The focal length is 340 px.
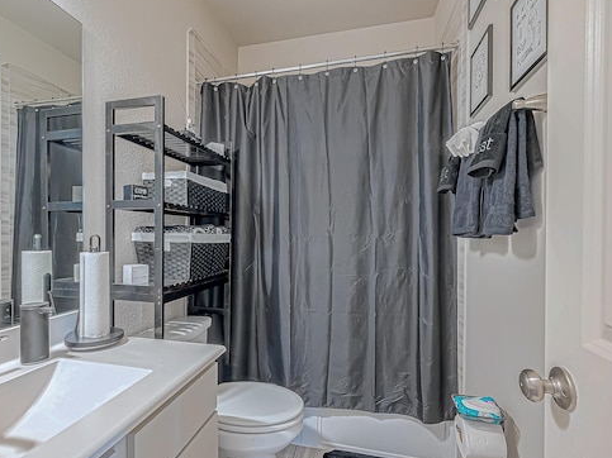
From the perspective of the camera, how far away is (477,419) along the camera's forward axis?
3.60 ft

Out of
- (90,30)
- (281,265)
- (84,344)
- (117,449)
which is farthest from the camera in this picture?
(281,265)

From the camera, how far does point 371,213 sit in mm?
1835

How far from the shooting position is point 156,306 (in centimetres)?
119

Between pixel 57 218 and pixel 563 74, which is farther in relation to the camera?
pixel 57 218

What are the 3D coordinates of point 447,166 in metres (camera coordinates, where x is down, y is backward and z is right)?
(-0.24, -1.43, 0.55)

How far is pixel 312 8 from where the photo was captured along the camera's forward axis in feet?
6.81

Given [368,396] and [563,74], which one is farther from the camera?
[368,396]

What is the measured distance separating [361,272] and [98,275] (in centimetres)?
125

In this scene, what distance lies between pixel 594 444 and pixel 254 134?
1.81 metres

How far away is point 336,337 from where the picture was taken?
1.83m

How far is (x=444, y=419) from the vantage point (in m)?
1.75

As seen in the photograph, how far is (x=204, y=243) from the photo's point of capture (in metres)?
1.53

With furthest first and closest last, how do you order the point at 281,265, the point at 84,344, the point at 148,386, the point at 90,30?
1. the point at 281,265
2. the point at 90,30
3. the point at 84,344
4. the point at 148,386

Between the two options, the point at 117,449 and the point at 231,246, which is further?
the point at 231,246

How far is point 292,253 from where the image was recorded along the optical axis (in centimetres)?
189

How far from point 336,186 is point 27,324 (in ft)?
4.76

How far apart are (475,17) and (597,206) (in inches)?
50.6

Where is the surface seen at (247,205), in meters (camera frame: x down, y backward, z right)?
(-0.13, -1.91, -0.34)

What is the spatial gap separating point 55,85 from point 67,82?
0.06 meters

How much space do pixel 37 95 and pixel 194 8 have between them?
1.24 meters

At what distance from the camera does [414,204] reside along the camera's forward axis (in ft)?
5.91

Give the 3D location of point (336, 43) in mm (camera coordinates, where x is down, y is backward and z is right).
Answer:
(-1221, -2346, 187)
